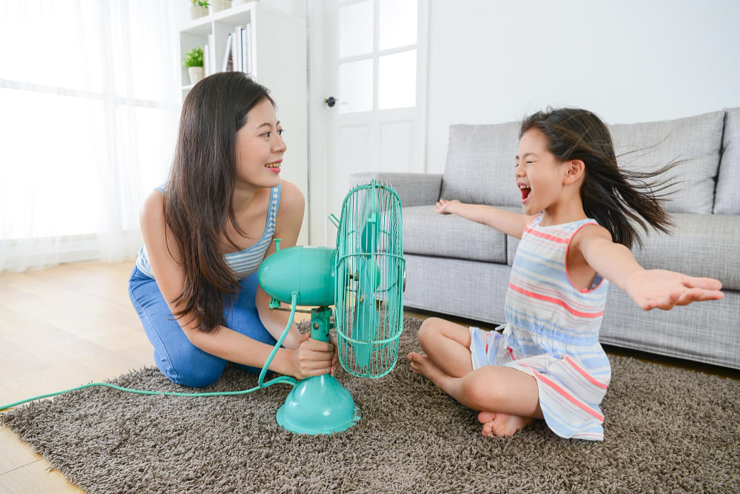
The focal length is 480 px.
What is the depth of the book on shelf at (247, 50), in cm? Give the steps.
Edge pixels: (247, 23), (249, 76)
Physical size ~ 35.8 cm
Size in pixels = sqrt((249 - 247)**2 + (76 - 23)**2) = 53 px
Distance from the camera = focal length * physical size / size in pixels = 480 * 35.8 / 53 = 324.2 cm
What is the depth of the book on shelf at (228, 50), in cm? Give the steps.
Edge pixels: (229, 33), (228, 71)
Physical size ~ 27.0 cm
Size in pixels = sqrt((229 - 228)**2 + (71 - 33)**2) = 38 px
Distance from the camera = focal length * physical size / size in pixels = 480 * 27.0 / 38 = 341.1 cm
